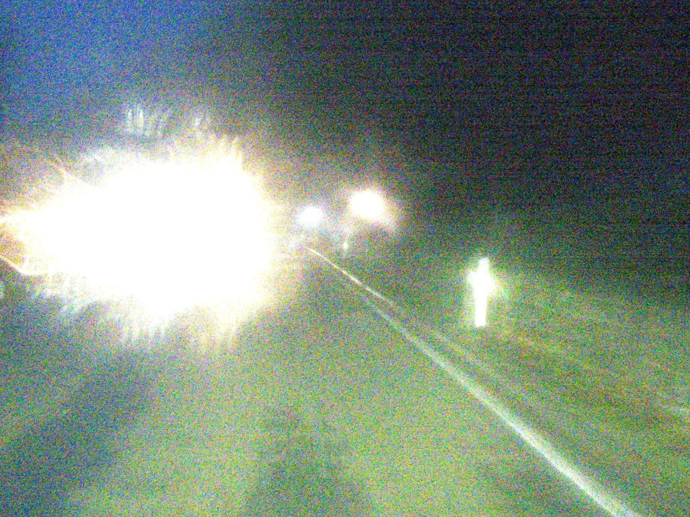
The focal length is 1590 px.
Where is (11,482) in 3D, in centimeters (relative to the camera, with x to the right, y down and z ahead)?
(-203, 135, 964)

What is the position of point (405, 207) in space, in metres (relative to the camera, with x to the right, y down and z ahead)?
(2.29, -1.93, 60.24)

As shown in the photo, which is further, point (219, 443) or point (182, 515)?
point (219, 443)

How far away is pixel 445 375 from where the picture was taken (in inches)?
667

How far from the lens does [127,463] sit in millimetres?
10185

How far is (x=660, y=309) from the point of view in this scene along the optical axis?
13187mm

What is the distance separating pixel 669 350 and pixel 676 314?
0.47m

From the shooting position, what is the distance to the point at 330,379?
15889mm

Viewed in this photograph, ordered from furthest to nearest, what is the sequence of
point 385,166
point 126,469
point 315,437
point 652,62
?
point 385,166
point 652,62
point 315,437
point 126,469

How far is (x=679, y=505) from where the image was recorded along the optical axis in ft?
29.8

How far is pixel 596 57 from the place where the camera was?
29918 millimetres

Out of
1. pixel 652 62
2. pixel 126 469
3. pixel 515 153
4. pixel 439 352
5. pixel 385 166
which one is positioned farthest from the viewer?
pixel 385 166

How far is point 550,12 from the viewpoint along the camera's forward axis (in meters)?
32.4

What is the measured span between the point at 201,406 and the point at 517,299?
30.7ft

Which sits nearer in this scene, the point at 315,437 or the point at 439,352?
the point at 315,437

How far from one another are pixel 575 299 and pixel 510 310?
469cm

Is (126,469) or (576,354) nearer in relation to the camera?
(126,469)

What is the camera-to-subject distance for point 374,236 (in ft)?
198

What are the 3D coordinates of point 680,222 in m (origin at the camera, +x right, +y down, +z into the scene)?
(2.70, -0.29, 12.88)

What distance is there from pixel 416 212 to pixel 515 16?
2253cm

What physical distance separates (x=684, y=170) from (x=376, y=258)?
43546mm

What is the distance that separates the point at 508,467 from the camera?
10268mm

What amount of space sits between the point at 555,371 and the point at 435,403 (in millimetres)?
2402
